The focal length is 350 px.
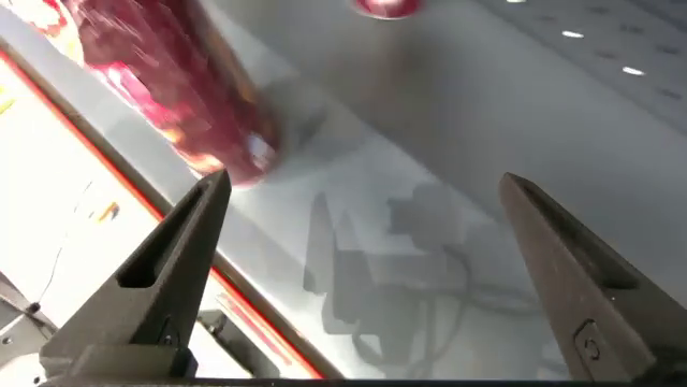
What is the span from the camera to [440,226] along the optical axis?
0.26 meters

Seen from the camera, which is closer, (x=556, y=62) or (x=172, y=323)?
(x=172, y=323)

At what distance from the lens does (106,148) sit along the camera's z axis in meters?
0.27

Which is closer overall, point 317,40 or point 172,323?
point 172,323

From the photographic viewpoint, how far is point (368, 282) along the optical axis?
0.24m

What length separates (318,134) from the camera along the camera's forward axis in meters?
0.28

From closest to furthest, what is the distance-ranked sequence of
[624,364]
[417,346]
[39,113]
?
[624,364]
[417,346]
[39,113]

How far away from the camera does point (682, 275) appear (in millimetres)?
248

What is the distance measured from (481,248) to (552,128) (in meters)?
0.12

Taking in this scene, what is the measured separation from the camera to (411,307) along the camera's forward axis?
234mm

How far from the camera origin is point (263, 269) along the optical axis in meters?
0.24

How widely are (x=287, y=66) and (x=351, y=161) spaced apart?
0.349 ft

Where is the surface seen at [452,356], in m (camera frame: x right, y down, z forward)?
(0.071, 0.105, 0.224)

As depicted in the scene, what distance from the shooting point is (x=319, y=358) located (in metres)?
0.22

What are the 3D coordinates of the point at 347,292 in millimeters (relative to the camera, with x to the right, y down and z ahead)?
(3, 67, 236)

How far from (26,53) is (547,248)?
0.40 metres

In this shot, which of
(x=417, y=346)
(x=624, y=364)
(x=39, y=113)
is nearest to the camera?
(x=624, y=364)

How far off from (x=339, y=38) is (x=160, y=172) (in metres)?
0.19

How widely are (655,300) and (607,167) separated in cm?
25.3

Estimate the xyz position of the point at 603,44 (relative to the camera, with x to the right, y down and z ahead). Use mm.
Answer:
(221, -125, 293)

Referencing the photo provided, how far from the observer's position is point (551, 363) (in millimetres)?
224

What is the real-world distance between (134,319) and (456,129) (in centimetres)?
26.7

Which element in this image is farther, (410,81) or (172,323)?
(410,81)
